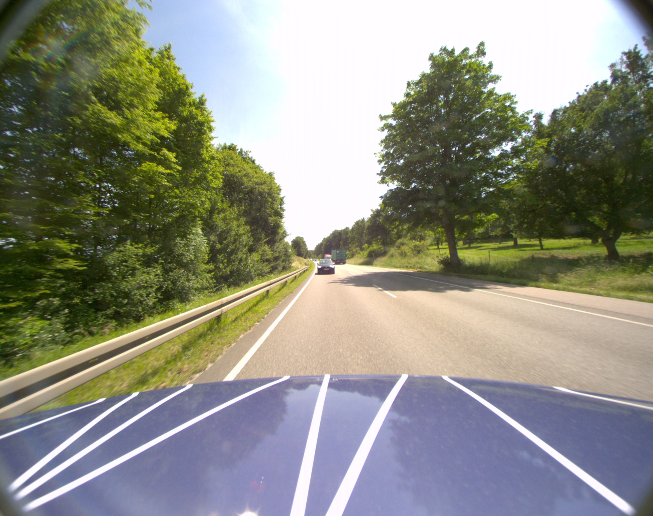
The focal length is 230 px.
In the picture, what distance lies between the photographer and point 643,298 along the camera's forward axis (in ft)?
27.4

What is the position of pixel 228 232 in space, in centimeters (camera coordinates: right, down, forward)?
(-557, -159, 1288)

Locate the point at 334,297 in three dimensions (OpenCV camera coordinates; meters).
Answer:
(0.29, 1.60, 9.82)

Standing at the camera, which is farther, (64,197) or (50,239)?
(64,197)

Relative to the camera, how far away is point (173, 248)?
8.85 metres

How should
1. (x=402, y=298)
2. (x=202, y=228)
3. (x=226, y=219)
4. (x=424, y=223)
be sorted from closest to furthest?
(x=402, y=298) → (x=202, y=228) → (x=226, y=219) → (x=424, y=223)

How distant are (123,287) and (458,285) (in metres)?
14.2

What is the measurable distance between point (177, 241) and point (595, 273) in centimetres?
2014

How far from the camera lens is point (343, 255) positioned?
177ft

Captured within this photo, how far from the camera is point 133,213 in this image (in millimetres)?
7281

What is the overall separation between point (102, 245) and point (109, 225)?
1.92ft

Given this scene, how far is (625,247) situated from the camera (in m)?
26.5

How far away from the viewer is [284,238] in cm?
2275

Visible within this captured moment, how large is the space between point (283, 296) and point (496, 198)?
19.4m

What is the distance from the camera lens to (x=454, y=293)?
1004 cm

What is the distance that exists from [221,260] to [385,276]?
41.8ft

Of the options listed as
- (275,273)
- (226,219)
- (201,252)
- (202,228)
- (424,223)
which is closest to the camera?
(201,252)

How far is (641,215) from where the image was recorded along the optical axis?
18090 mm

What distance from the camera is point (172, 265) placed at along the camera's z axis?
895cm

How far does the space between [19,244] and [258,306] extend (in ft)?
17.8

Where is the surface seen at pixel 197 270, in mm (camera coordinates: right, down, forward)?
(-5628, 432, 9894)

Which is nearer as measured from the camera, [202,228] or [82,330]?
[82,330]

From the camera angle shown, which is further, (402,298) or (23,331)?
(402,298)
